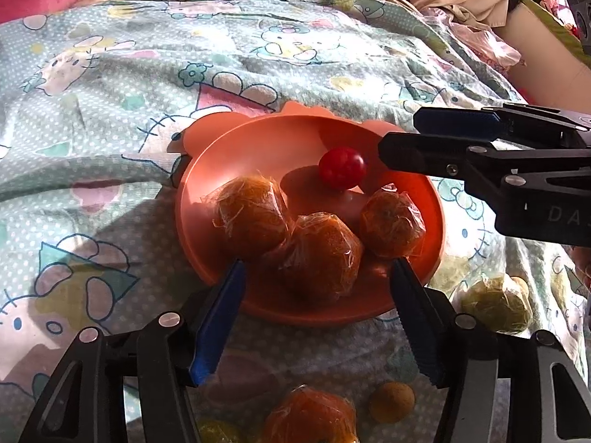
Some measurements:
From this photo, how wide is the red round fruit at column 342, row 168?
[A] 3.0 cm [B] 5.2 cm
[A]
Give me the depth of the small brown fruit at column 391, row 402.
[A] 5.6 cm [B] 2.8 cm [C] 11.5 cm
[C]
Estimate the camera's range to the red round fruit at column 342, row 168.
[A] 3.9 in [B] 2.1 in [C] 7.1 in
[C]
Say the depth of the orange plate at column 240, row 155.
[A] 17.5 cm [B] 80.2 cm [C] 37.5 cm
[A]
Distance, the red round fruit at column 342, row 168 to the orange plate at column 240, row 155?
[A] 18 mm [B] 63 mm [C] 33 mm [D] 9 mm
[B]
